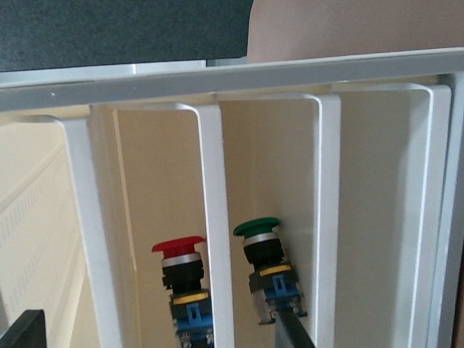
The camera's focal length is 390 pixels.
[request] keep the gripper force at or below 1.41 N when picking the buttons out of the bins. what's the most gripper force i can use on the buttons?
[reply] you can use up to 1.41 N.
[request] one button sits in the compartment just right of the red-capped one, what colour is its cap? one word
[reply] green
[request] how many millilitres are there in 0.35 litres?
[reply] there are 350 millilitres in 0.35 litres.
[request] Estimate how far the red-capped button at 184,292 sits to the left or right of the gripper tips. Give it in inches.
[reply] 0.4 to the right
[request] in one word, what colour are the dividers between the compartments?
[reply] white
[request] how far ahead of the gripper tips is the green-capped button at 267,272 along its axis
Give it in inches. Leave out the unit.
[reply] 4.8
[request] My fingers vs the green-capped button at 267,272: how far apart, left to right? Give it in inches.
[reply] 2.8 to the right
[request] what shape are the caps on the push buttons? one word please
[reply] round
